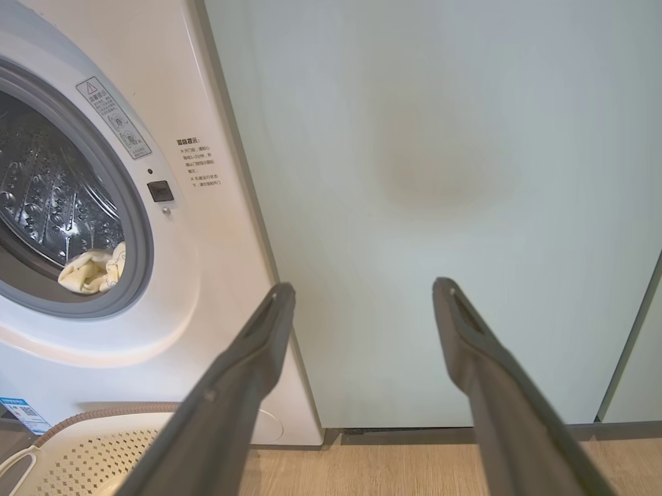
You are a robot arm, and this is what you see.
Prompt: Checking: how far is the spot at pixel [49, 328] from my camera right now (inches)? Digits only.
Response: 20.7

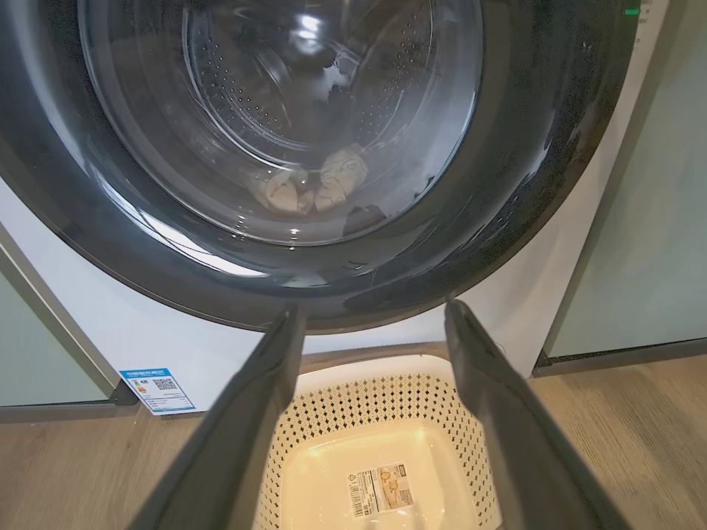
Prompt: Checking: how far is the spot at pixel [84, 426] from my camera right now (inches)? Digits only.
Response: 24.7

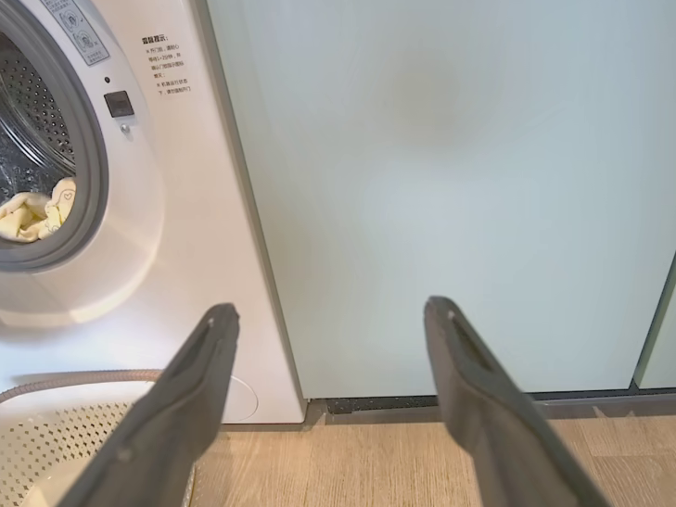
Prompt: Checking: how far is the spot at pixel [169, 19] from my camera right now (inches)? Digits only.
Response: 13.8

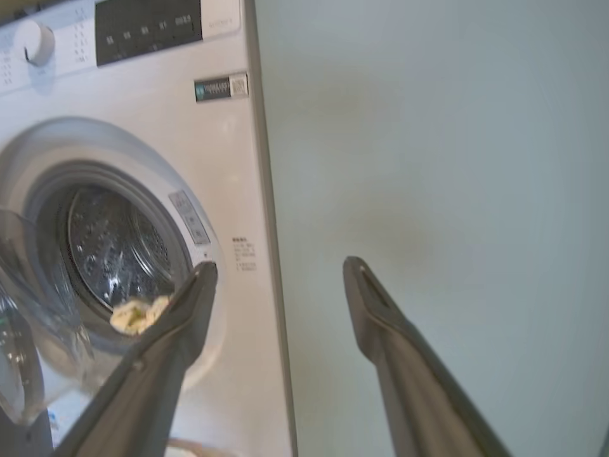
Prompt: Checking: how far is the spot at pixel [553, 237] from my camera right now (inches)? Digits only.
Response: 13.4

